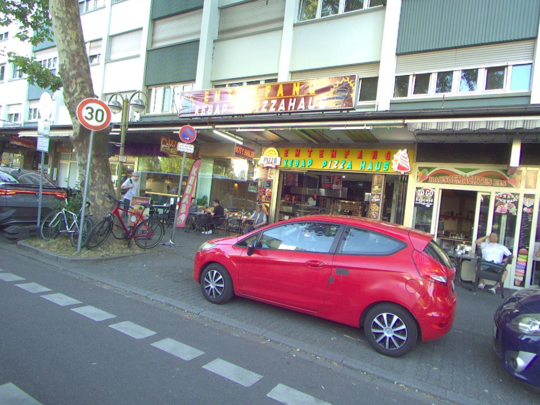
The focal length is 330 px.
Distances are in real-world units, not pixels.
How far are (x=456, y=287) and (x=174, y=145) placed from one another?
34.3 feet

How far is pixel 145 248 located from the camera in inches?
310

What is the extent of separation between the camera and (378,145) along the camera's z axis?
957cm

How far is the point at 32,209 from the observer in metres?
8.54

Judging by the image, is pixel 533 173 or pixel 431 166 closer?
pixel 533 173

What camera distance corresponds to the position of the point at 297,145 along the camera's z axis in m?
11.0

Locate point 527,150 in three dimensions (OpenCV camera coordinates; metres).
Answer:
(6.10, -1.20, 7.66)

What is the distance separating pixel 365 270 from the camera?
12.5 feet

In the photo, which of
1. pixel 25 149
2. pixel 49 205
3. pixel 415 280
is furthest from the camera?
pixel 25 149

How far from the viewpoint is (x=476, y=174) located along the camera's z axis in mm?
8157

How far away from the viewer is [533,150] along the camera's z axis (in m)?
7.61

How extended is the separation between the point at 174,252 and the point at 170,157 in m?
7.24

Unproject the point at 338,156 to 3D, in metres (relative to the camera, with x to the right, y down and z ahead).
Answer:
(2.11, -1.36, 10.12)

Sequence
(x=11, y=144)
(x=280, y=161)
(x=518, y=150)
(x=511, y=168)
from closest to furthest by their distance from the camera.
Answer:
1. (x=518, y=150)
2. (x=511, y=168)
3. (x=280, y=161)
4. (x=11, y=144)

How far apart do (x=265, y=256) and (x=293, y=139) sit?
6.74 metres

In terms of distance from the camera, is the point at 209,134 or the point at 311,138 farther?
the point at 209,134

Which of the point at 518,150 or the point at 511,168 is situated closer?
the point at 518,150

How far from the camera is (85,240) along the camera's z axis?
23.6 ft

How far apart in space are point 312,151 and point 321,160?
43cm

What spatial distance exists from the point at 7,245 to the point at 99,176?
8.16ft

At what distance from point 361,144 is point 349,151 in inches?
15.8

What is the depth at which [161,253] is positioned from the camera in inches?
305

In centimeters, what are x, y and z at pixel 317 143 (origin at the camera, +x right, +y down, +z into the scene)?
(149, -176, 1043)
